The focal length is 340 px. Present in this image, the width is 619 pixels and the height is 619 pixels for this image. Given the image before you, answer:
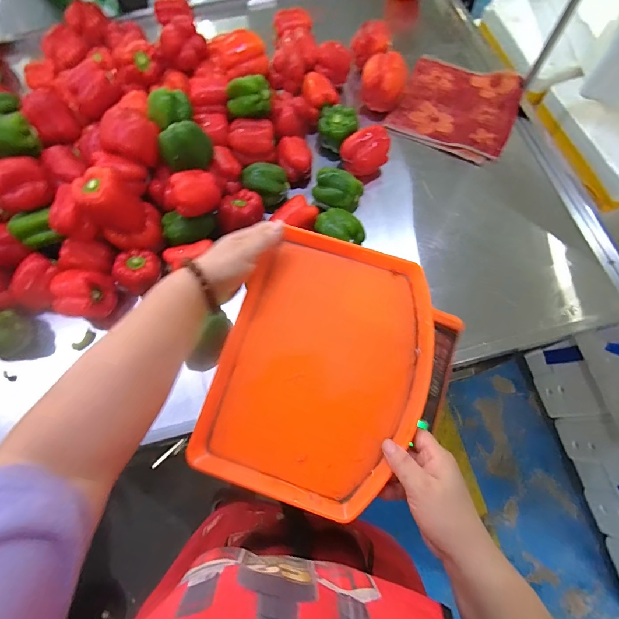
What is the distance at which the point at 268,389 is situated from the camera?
0.389m

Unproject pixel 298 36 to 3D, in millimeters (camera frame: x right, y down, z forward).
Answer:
(-24, -614, 770)

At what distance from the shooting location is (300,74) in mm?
729

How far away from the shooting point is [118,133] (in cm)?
56.9

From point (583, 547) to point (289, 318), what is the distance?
55.25 inches

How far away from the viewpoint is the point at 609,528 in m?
1.027

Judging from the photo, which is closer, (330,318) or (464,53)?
(330,318)

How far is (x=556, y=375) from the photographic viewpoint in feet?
3.597

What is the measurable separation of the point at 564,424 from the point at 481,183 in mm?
884

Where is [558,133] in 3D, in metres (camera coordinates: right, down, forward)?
(0.685, -0.486, 0.944)

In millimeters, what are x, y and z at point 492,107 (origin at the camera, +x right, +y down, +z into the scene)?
(417, -461, 782)

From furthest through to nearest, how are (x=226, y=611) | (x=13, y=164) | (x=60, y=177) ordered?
(x=60, y=177)
(x=13, y=164)
(x=226, y=611)

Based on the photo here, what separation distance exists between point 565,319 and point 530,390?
83.7cm

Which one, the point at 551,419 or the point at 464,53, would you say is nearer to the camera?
the point at 464,53

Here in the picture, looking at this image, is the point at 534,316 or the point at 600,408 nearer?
the point at 534,316

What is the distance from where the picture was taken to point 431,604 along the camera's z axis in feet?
0.838

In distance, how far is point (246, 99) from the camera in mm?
649

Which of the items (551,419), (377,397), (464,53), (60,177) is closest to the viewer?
(377,397)

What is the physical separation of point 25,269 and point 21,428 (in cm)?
44.9

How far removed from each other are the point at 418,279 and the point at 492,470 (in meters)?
1.154

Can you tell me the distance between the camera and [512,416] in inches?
50.79

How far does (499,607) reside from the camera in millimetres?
280

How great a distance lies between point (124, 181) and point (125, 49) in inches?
14.36
